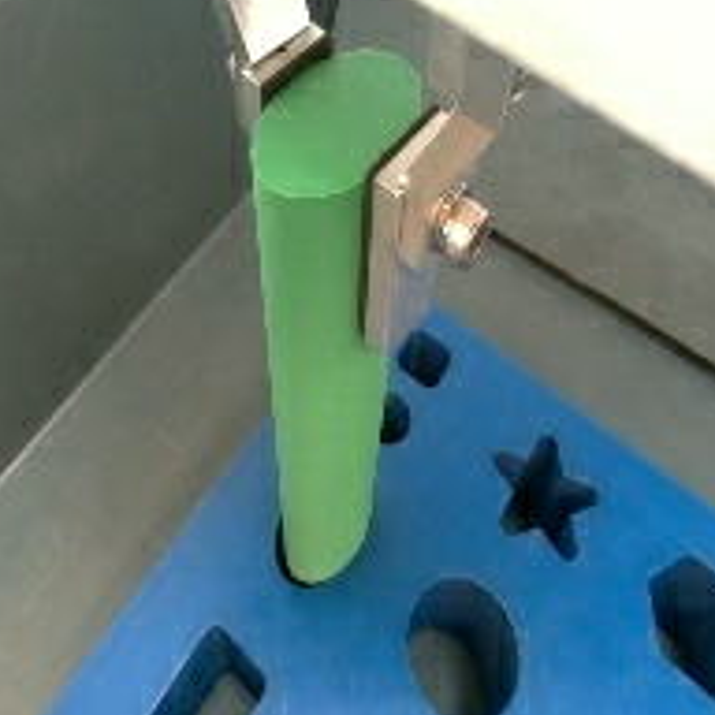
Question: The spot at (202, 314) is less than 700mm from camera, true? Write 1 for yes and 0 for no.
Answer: 1

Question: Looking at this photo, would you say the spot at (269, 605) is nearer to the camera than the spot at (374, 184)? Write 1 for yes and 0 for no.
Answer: 0

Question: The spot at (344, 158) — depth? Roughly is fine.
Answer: 114mm.

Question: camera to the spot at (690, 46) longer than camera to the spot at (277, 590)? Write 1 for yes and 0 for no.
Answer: 0

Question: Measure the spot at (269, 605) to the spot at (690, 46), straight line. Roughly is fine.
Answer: 198mm.

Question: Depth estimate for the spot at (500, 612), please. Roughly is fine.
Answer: 235mm.

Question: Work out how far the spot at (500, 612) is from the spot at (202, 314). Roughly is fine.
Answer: 215mm.

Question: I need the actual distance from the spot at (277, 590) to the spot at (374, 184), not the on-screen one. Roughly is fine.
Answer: 154mm.

